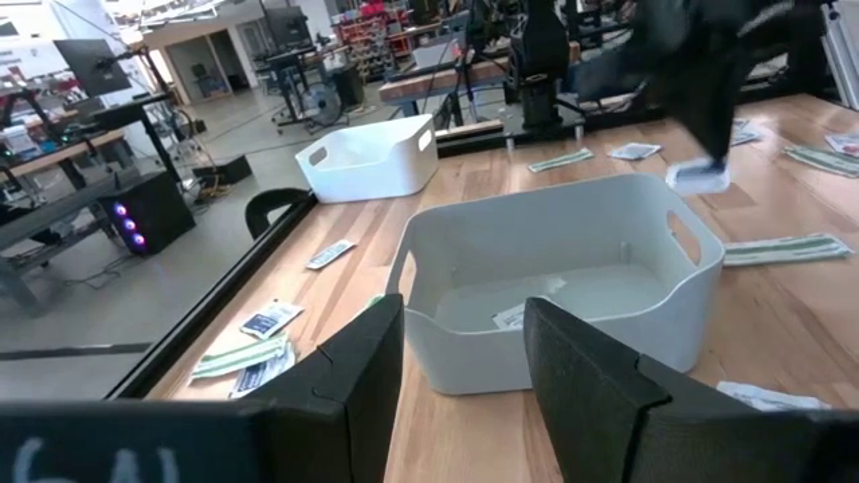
Question for the scene: gripper goes 0.1 meters ahead in its facing direction — is the white bin near (571,242) still beyond it?
(1) Yes (2) No
Answer: (1)
Check: the white bin near (571,242) lies to the left of the end effector?
(1) Yes (2) No
Answer: (2)
